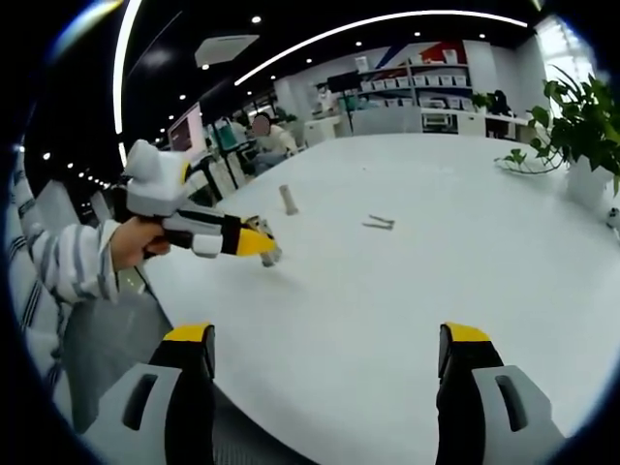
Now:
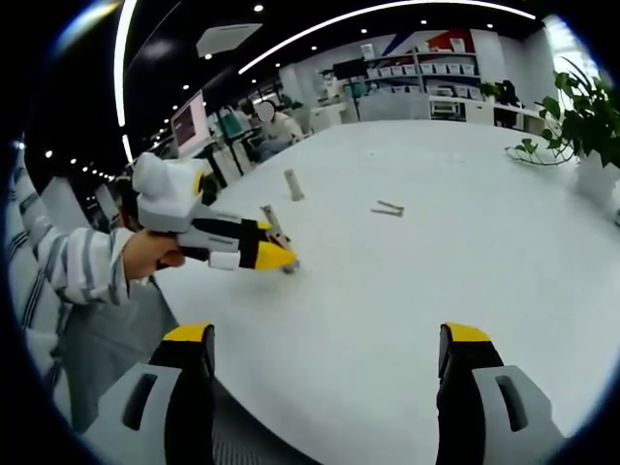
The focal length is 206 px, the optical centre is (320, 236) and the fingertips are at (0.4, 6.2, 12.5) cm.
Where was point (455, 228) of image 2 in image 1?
[445, 238]
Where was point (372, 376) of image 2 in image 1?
[367, 379]
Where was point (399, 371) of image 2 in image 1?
[395, 375]
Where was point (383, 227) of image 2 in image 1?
[375, 240]
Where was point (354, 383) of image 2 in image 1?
[349, 385]
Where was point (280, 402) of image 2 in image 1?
[278, 404]
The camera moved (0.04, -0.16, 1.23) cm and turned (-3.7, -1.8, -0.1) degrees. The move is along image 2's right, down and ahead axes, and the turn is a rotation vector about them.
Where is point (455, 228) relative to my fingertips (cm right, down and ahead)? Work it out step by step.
Match in image 1: (445, 238)
Lens distortion: too large to triangulate
Depth by eye ~ 23.9 cm
Right of the camera ~ 18.6 cm
Down from the camera ~ -1.1 cm
From the fingertips = (right, down, depth) - fingertips = (18.6, -1.1, 23.9) - (0.4, 6.2, 12.5) = (18.2, -7.3, 11.4) cm
Would closing now pinch that exact spot? no
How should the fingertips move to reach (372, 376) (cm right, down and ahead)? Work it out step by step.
Match in image 1: (367, 379)
Lens distortion: too large to triangulate
Depth by eye ~ 13.9 cm
Right of the camera ~ 4.3 cm
Down from the camera ~ 11.7 cm
From the fingertips = (right, down, depth) - fingertips = (4.3, 11.7, 13.9) - (0.4, 6.2, 12.5) = (3.9, 5.5, 1.4) cm
Would closing now pinch that exact spot? no
